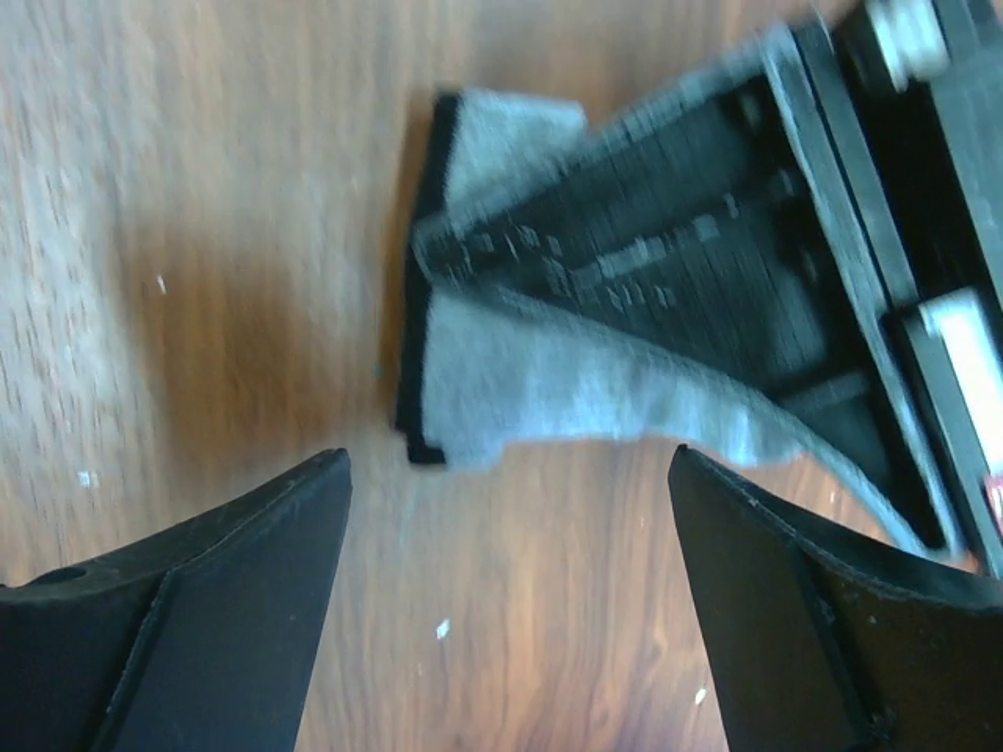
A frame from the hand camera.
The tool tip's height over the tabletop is 3.2 centimetres.
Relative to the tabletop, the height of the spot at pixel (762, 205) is 6.8 centimetres.
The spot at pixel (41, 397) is 0.0 centimetres above the tabletop.
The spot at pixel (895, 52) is 8.9 centimetres above the tabletop.
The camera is 15.4 centimetres above the tabletop.
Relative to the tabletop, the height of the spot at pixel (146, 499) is 0.0 centimetres.
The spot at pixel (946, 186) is 9.4 centimetres above the tabletop.
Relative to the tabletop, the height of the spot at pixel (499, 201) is 3.2 centimetres.
